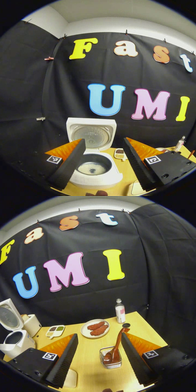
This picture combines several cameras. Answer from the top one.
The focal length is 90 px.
Between point (76, 113) and point (138, 72), which is at greater depth?
1) point (76, 113)
2) point (138, 72)
1)
If you measured from the camera, how much farther would point (60, 144) be than point (133, 47)?
1) 135 mm
2) 245 mm
1)
Which sits further from the lens, point (144, 66) or point (60, 141)?
1) point (144, 66)
2) point (60, 141)
2)
If you measured straight from point (60, 144) to point (138, 72) with a ruler, what would you get?
1) 2259 mm
2) 4328 mm
3) 1179 mm
4) 616 mm
3)
What's the camera depth reading for point (45, 119)?
1) 460 mm
2) 1390 mm
3) 800 mm
3)
